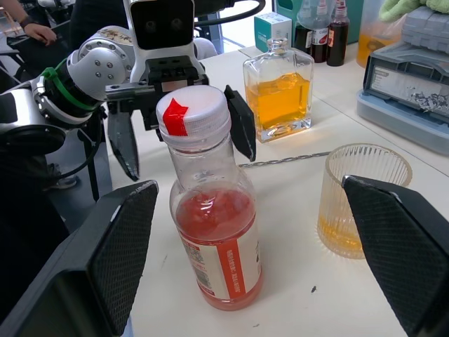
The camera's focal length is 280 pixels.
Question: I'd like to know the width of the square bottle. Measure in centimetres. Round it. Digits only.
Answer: 10

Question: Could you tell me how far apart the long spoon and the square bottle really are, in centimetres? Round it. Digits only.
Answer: 9

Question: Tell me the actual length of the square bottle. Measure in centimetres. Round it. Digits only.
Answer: 14

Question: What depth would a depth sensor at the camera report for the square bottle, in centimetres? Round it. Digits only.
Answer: 39

